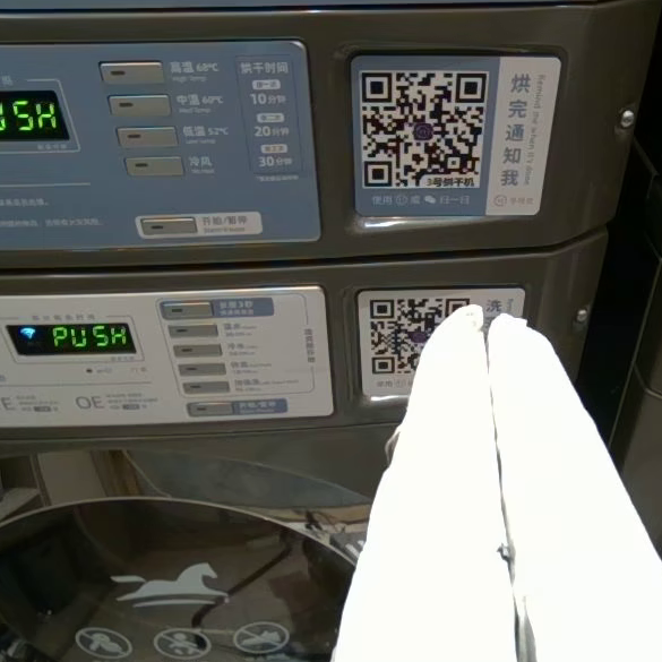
Quick check: width of the QR sticker at (x=423, y=105)? Use metres. Format: JSON
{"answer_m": 0.062}

What distance separates the QR sticker at (x=423, y=105) from the camera? Use metres. Format: JSON
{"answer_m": 0.360}

